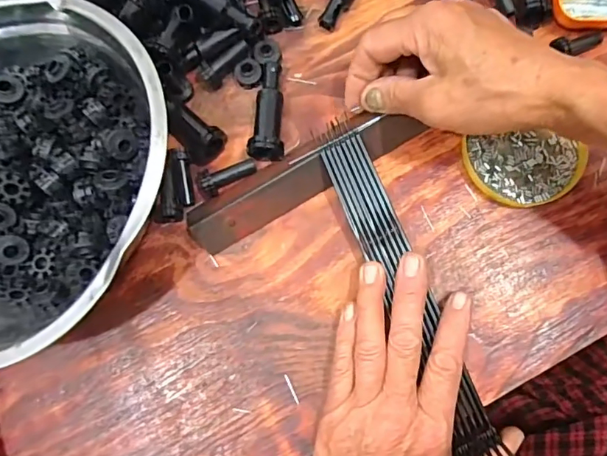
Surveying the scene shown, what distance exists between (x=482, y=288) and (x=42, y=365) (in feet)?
0.960

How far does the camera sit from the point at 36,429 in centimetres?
32.6

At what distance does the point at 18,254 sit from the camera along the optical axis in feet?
1.065

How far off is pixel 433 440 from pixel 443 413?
0.053 ft

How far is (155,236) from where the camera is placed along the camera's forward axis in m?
0.334

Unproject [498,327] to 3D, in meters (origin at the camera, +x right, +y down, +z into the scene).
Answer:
(0.131, 0.066, 0.308)

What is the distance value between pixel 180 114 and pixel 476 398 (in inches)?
10.63

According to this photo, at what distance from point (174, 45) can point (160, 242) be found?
0.435ft

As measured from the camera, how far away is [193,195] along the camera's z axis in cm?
33.5

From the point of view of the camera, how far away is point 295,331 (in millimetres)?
318

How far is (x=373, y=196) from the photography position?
1.018 ft

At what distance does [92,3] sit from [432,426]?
325mm

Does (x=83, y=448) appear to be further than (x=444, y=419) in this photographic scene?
Yes

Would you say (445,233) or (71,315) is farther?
(445,233)

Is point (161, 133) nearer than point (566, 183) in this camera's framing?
Yes

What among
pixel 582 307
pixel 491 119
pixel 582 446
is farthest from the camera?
pixel 582 446

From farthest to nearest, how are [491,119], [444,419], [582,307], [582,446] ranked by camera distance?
[582,446] → [582,307] → [444,419] → [491,119]

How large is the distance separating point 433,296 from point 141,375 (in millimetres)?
198

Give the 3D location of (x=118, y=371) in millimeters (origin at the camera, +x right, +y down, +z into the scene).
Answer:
(-119, 93, 327)

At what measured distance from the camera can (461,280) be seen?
1.023 ft

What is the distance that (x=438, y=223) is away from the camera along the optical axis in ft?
1.046

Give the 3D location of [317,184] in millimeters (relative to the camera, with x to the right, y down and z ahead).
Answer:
(11, -30, 328)

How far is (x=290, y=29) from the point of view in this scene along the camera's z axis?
13.86 inches
